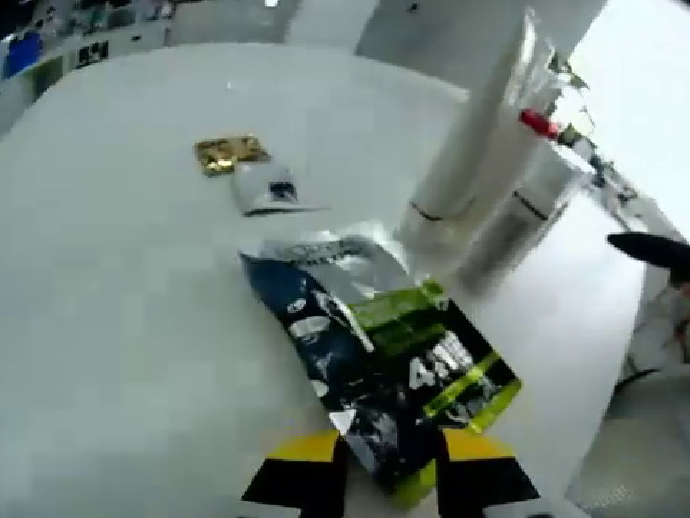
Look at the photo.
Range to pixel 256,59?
The camera is 0.566 m from pixel 256,59.
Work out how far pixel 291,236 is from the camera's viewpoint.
Its depth is about 0.199 m.
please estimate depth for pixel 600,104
About 1.334 m.
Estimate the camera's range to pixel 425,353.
I'd estimate 0.151 m.
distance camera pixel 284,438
About 0.113 m from the camera.
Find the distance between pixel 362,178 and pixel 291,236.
I get 0.110 m.
